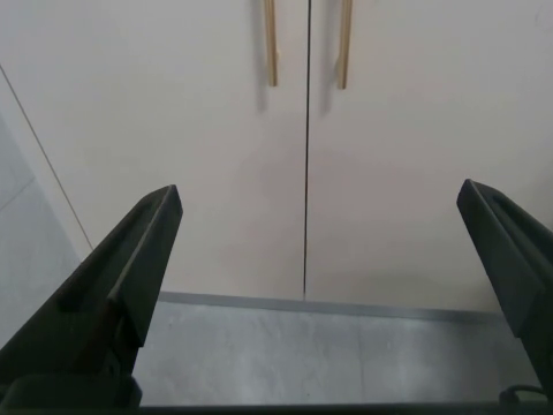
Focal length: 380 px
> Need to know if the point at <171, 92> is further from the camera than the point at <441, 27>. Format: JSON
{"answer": true}
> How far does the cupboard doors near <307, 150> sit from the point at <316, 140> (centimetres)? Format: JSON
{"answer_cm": 2.3}
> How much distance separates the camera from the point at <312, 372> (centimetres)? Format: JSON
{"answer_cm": 78.1}
